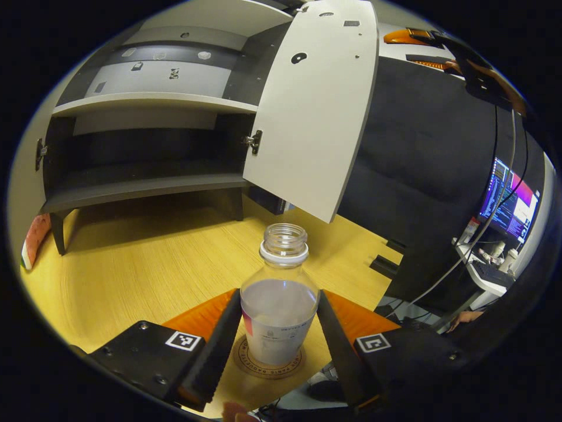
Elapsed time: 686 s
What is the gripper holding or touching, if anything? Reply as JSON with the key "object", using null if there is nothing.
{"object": "clear bottle"}
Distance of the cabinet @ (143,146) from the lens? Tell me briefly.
Somewhere near 38.9 cm.
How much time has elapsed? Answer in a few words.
686 seconds
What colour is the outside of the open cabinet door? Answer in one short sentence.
The open cabinet door is white.
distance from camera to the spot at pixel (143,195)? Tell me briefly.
27.4 cm from the camera.
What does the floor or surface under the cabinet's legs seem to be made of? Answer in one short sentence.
It seems to be made of light wood or a wood-look material.
